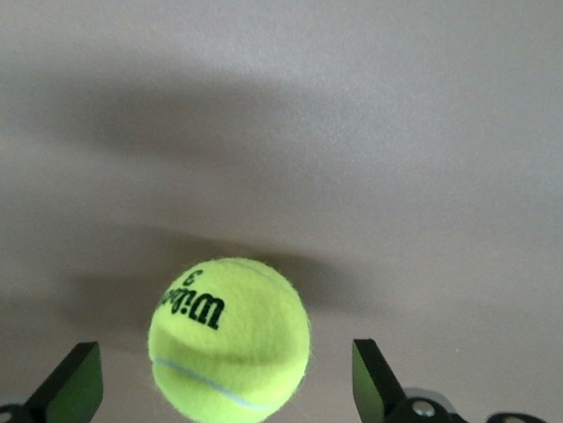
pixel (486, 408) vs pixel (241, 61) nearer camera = pixel (241, 61)
